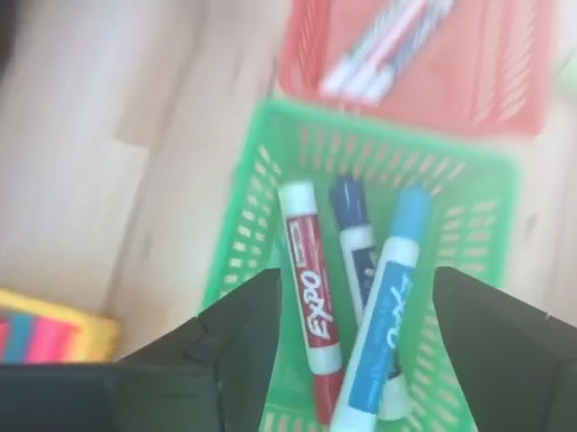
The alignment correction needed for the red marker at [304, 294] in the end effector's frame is 1 inch to the left and 2 inches down.
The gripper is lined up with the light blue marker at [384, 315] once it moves 1 inch to the right and 2 inches down.
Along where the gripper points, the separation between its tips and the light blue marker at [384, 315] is 2 inches.
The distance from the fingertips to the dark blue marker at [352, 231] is 3 inches.
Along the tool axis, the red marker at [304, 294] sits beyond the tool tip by 3 inches.
